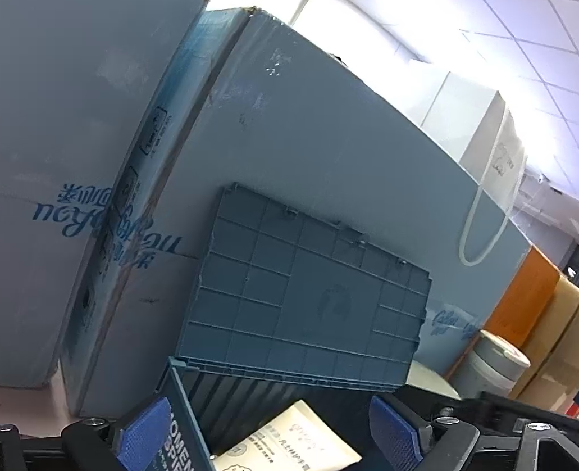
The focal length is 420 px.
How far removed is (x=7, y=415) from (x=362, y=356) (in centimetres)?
24.8

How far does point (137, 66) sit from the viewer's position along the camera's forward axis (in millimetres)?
191

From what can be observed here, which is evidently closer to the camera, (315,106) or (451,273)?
(315,106)

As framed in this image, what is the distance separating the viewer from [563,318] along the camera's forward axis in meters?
0.592

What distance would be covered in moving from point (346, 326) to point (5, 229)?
0.722ft

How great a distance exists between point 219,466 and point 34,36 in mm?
248

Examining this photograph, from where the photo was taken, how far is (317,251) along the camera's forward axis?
260 millimetres

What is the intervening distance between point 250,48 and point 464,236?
0.266m

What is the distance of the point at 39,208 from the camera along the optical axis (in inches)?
7.62

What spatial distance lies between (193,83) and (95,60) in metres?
0.051

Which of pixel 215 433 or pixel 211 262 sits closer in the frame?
pixel 211 262

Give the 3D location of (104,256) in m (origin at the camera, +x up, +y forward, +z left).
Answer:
(-0.010, 0.227, 0.107)

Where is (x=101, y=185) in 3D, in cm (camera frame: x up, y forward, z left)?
(2.9, 20.9, 10.0)

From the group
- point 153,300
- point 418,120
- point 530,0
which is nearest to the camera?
point 153,300

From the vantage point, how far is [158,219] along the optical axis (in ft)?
0.685

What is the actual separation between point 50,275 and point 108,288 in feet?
0.123

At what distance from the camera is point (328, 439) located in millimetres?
222

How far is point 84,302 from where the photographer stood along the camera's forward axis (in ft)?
0.771

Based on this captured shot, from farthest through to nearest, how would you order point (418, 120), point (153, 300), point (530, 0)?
point (530, 0) > point (418, 120) > point (153, 300)

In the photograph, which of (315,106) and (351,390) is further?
(351,390)

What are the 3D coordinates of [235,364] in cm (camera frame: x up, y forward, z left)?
(-7.2, 22.7, 3.0)

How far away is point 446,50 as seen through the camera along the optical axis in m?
3.739

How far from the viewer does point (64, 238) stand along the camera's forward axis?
8.20 inches
